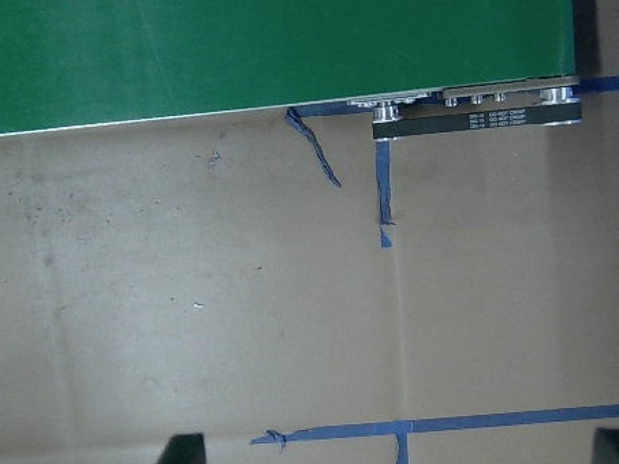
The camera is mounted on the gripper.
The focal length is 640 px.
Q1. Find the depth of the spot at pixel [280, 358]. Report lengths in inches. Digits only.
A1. 18.7

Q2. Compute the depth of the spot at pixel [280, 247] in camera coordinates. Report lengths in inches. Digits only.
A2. 18.1

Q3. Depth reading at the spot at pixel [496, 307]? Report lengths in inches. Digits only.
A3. 18.0

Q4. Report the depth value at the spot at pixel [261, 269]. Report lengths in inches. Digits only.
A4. 18.2

